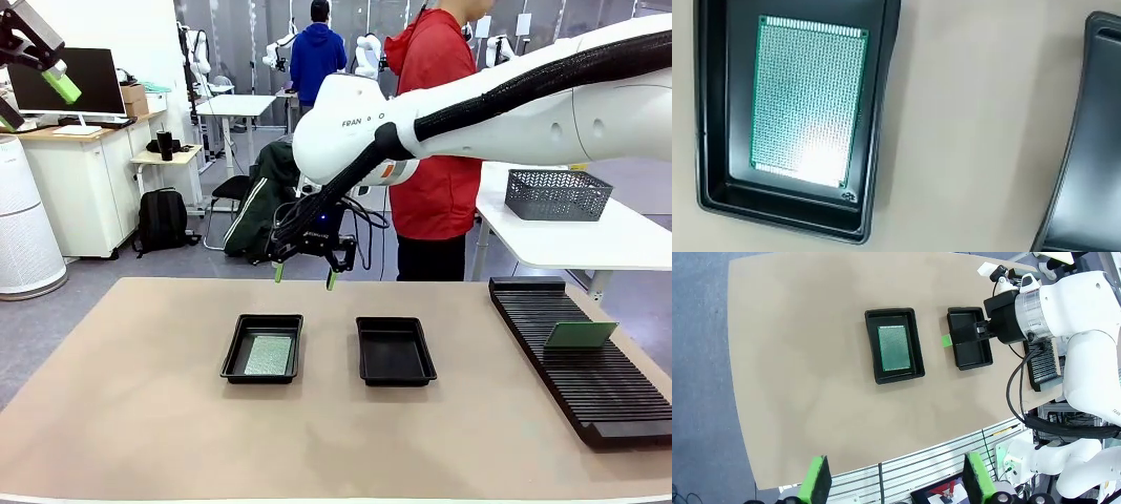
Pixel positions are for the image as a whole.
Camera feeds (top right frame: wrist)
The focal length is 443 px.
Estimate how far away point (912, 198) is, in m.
0.327
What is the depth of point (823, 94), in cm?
31.3
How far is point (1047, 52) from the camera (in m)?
0.266
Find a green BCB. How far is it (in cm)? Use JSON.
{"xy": [808, 100], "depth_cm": 31.8}
